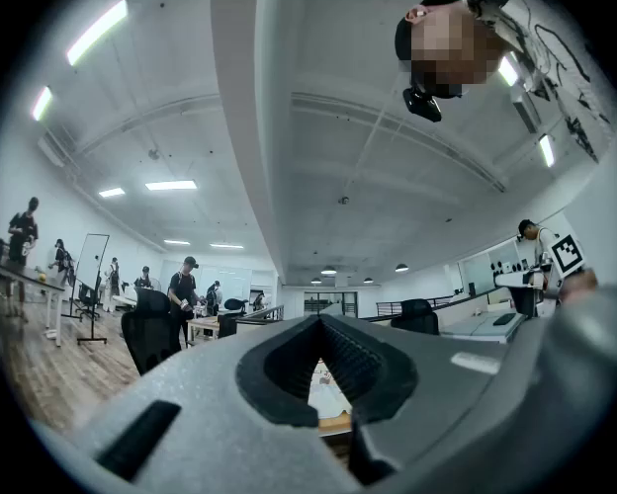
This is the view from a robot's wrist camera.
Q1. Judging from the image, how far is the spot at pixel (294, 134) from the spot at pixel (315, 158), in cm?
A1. Approximately 59.4 cm.

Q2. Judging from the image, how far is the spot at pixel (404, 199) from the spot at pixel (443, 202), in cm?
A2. Approximately 127.2 cm.

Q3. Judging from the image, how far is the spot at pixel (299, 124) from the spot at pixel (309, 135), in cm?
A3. Approximately 25.2 cm.

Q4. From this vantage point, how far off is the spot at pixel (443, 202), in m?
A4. Approximately 3.110 m.

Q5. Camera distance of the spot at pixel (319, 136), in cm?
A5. Approximately 207.2 cm.

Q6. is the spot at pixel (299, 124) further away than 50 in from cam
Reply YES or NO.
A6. YES.

